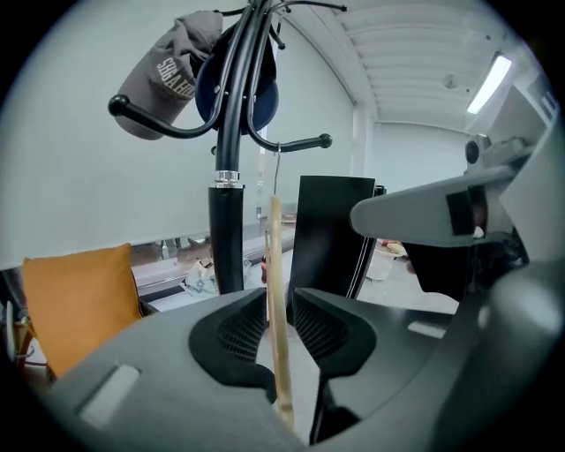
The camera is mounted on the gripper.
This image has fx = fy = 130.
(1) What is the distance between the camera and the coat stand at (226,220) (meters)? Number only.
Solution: 0.169
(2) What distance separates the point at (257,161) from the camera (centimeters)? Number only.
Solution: 68.7
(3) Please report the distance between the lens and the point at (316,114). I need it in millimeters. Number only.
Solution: 965
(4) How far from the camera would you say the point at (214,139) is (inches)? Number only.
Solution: 19.4
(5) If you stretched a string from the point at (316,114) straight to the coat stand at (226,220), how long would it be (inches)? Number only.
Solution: 51.8
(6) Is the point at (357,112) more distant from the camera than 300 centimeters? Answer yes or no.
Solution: no
